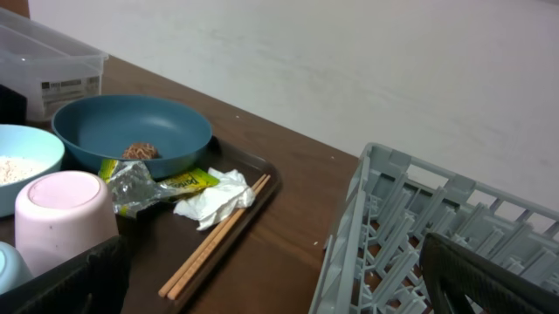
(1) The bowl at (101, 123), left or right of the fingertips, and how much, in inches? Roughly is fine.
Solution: 11 to the left
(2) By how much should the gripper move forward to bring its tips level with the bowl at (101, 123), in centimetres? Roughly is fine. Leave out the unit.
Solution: 34
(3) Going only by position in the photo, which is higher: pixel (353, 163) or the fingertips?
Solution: pixel (353, 163)
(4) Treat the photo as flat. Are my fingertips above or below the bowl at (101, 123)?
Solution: below
